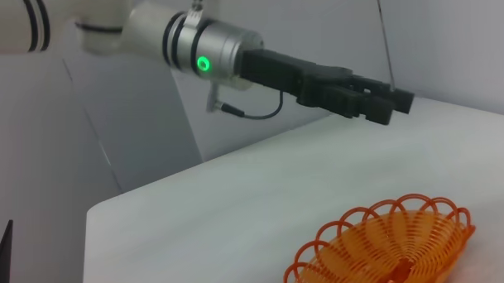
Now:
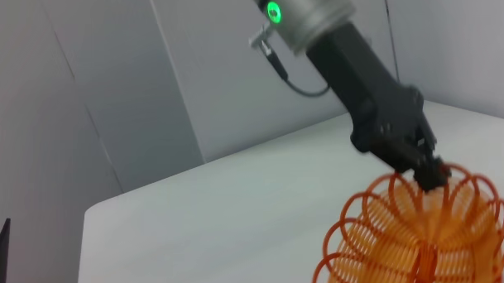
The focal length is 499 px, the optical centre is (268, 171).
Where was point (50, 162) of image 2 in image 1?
[49, 164]
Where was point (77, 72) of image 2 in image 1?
[75, 75]
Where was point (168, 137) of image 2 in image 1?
[166, 138]
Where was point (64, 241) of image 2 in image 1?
[65, 242]
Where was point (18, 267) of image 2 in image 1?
[20, 269]
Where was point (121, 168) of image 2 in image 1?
[120, 169]
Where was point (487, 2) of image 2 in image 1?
[476, 0]
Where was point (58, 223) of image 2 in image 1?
[59, 224]
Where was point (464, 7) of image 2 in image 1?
[454, 6]
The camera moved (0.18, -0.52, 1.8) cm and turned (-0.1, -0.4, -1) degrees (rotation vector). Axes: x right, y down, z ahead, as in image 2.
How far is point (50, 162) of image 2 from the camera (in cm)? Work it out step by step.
Match in image 1: (49, 164)
Lens distortion: small
With the camera's turn undone = (49, 164) rotated by (0.1, 0.4, 1) degrees = (53, 159)
Shift in x = 53 - 50 = 3 px, too small to triangulate
Estimated depth ≈ 111.6 cm
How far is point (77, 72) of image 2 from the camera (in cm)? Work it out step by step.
Match in image 1: (75, 75)
Lens distortion: small
With the camera's turn undone = (75, 75) rotated by (0.1, 0.4, 1) degrees = (81, 71)
Shift in x = 81 - 77 = 4 px, too small to triangulate
Estimated depth ≈ 107.5 cm
